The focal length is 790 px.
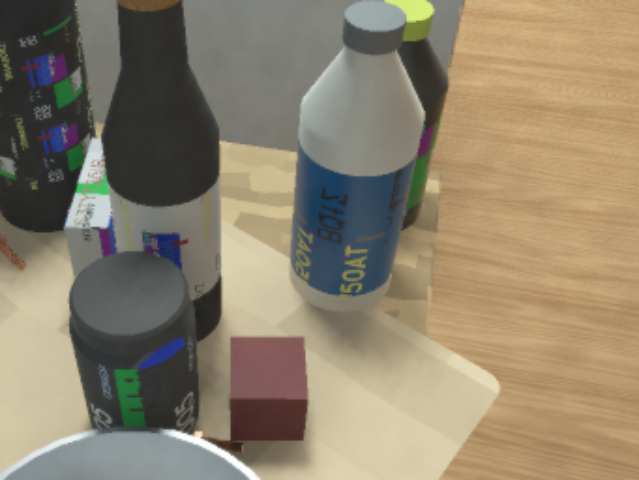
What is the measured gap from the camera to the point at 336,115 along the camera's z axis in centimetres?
41.1

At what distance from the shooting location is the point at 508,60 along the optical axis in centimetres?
197.3

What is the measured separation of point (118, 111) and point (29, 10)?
106 millimetres

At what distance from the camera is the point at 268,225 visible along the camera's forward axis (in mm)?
553

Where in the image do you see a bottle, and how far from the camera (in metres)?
(355, 165), 0.420 metres

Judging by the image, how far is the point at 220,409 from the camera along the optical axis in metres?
0.443

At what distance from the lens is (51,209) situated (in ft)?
1.698

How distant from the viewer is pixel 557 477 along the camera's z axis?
46.53 inches

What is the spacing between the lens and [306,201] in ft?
1.492

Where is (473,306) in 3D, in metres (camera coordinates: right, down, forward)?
(0.260, 0.114, 1.401)

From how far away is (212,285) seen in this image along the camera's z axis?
45.4 centimetres

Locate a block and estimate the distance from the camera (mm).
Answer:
[268,389], 408 mm

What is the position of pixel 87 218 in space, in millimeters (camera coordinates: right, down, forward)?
(-135, -13, 448)

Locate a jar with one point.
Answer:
(135,342)
